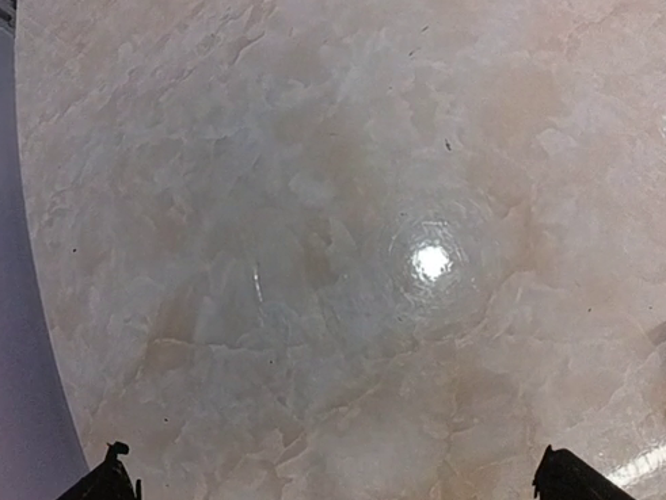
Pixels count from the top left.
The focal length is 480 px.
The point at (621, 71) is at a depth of 21 cm.
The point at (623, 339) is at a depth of 19 cm.
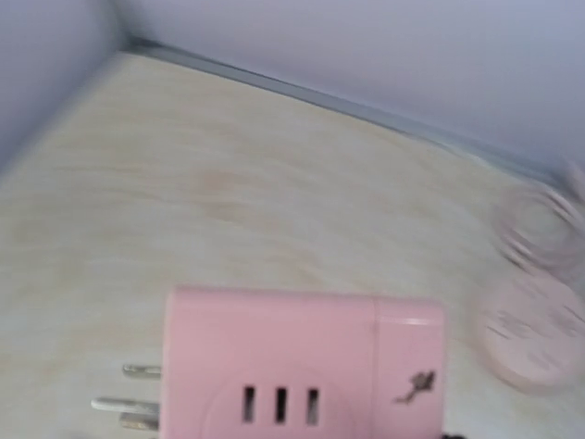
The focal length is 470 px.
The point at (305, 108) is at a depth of 58 cm.
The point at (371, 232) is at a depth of 47 cm.
